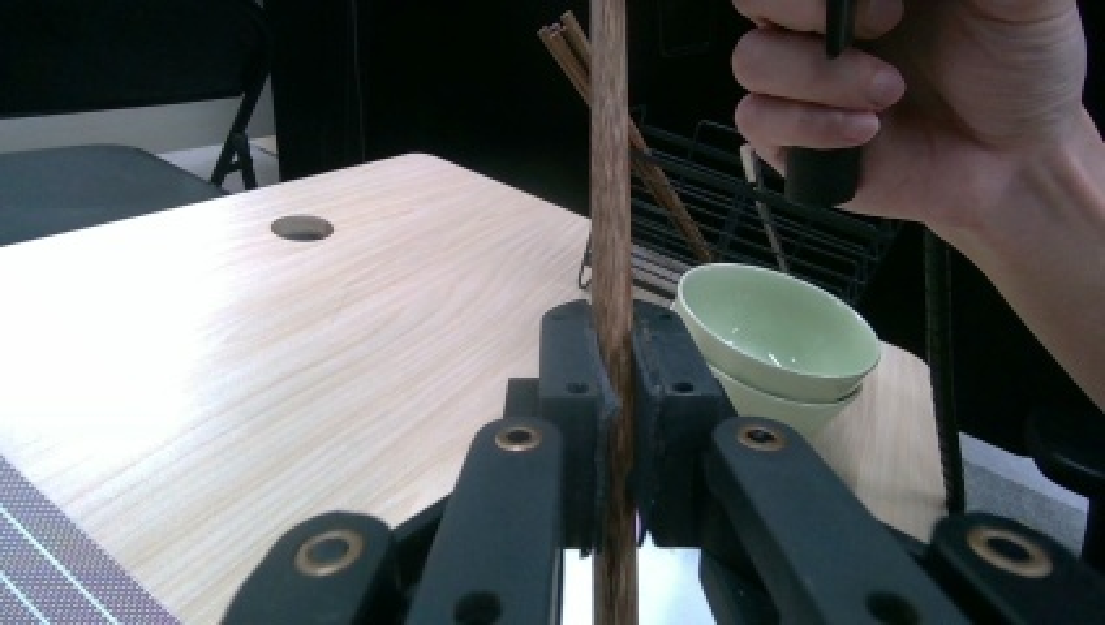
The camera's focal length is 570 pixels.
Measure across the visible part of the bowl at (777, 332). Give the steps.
Physical span ≈ 11.6 cm
Edges: (679, 294), (868, 369)
Apparent span = √((868 − 679)² + (369 − 294)²) = 203 px
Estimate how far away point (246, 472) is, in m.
0.27
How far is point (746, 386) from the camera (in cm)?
30.4
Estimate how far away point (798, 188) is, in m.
0.20
